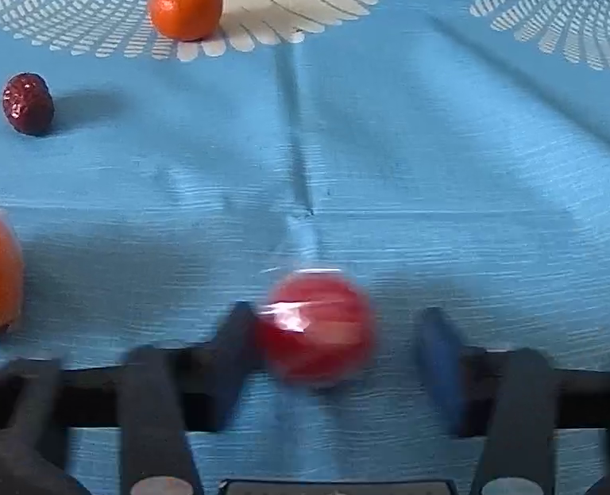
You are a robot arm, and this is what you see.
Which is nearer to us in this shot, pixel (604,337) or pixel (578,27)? Pixel (604,337)
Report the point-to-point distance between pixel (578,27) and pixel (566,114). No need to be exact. 13 cm
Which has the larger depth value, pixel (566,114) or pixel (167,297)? Pixel (566,114)
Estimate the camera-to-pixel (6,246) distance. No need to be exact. 15 cm
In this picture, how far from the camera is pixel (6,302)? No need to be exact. 15 cm
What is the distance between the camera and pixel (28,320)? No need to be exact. 16 cm
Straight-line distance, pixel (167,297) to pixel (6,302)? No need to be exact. 5 cm
